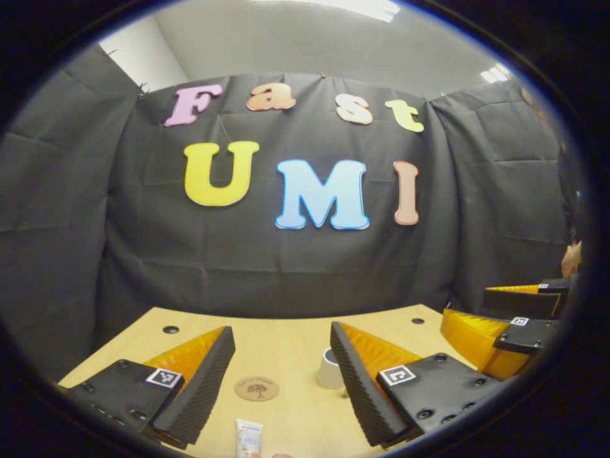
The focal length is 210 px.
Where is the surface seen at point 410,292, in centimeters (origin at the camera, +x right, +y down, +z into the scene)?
(56.4, 37.1, 92.3)

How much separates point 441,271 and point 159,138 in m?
1.770

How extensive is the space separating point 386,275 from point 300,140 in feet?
2.707

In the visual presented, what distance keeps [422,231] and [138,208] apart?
145.0 cm

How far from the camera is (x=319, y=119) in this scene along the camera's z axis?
0.891 m

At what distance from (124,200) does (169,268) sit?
50.1 cm

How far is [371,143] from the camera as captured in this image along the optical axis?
912 millimetres

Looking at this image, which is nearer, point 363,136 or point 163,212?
point 163,212

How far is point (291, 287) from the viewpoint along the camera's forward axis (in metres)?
0.846

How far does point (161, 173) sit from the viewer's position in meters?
0.778

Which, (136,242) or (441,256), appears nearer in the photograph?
(136,242)

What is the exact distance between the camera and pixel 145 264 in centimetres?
75.3

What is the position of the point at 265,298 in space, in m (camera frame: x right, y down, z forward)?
(-0.166, 0.346, 0.829)

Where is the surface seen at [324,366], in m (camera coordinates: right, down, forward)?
(0.052, 0.330, 0.340)

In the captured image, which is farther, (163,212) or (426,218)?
(426,218)

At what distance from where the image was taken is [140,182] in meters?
0.759

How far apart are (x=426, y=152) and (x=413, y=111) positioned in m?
0.346

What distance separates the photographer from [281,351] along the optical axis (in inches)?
19.94

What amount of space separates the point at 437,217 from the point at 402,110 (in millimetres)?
758

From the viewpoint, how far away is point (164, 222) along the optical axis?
777 millimetres

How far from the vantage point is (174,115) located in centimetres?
78.8
